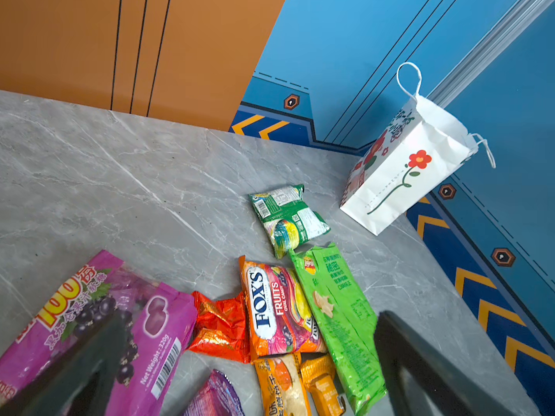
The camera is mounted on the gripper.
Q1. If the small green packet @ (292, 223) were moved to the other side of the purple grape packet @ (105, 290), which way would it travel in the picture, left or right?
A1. Left.

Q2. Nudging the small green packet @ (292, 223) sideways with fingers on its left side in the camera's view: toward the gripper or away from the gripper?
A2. Away from the gripper.

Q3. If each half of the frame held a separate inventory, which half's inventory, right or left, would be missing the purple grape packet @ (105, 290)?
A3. Right.

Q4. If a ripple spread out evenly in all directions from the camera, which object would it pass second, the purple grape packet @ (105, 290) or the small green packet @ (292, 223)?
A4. The small green packet.

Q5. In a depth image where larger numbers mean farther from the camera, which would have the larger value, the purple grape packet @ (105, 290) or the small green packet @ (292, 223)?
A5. The small green packet.

